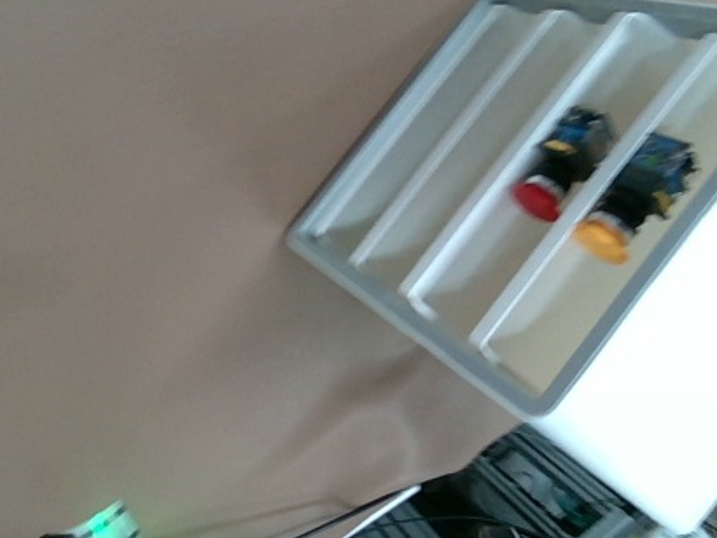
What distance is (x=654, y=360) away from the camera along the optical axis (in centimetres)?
43.7

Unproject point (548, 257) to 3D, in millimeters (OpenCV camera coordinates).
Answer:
(117, -7, 426)

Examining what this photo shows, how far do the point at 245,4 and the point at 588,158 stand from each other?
10.23 inches

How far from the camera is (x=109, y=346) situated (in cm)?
52.9

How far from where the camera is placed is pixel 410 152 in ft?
1.90

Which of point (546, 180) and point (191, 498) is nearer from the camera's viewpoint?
point (546, 180)

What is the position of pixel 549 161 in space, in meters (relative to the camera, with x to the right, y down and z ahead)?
(0.133, -0.075, 0.481)

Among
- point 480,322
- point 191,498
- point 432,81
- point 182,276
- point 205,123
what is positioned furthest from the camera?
point 191,498

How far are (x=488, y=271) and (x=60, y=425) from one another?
14.09 inches

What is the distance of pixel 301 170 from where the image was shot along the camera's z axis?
56.9 centimetres

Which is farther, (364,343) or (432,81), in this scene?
(364,343)

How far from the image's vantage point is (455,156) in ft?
1.73

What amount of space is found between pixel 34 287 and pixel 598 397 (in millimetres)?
389

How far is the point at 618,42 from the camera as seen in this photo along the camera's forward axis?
18.95 inches

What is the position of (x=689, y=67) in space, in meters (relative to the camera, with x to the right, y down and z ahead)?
(0.208, -0.127, 0.438)

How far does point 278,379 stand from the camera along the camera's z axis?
25.81 inches

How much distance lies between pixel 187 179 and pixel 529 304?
26.6 centimetres

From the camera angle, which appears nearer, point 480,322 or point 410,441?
point 480,322

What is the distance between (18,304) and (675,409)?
18.74 inches

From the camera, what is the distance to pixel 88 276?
49.6 centimetres

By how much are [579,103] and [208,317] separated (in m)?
0.34

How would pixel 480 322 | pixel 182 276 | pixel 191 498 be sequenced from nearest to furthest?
1. pixel 480 322
2. pixel 182 276
3. pixel 191 498

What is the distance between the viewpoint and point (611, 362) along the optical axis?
0.41 metres
